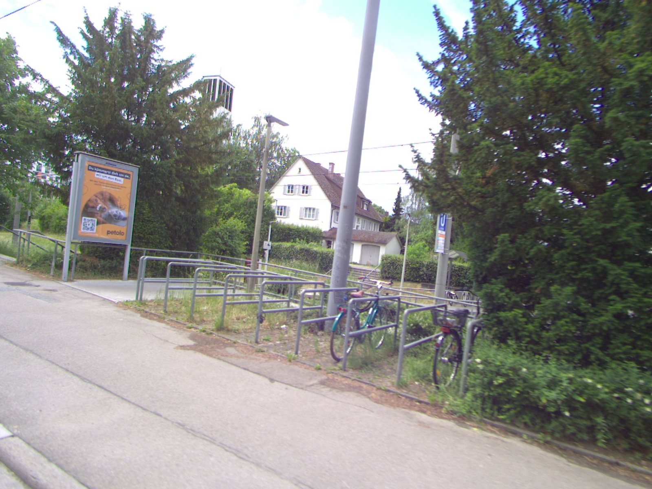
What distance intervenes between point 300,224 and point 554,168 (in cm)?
4593

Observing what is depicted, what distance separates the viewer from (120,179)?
400 inches

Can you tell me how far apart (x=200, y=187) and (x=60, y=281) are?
4351 millimetres

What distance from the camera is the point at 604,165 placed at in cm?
385

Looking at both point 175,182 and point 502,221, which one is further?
point 175,182

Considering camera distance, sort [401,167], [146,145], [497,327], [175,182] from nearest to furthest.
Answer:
[497,327] < [401,167] < [146,145] < [175,182]

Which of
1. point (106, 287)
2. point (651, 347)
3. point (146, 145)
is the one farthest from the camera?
point (146, 145)

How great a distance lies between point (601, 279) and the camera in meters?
4.03

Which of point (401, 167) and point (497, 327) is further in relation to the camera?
point (401, 167)

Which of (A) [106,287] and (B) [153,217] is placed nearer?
(A) [106,287]

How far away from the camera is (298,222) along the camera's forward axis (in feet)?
165

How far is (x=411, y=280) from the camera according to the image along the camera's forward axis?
86.4 feet

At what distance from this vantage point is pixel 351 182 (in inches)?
278

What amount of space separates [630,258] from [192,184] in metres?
10.6

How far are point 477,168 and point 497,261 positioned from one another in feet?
4.15

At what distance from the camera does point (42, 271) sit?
32.7 ft

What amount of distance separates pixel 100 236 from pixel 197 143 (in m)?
3.74

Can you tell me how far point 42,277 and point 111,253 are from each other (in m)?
2.04

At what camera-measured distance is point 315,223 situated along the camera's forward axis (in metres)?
49.1

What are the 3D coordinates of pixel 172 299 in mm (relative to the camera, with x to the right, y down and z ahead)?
(-3060, 1059, 8002)

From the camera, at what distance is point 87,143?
1096cm

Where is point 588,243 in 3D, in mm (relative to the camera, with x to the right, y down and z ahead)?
(2603, -4, 3981)

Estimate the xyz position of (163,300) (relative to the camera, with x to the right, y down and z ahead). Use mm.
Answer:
(-3337, 1112, 8238)
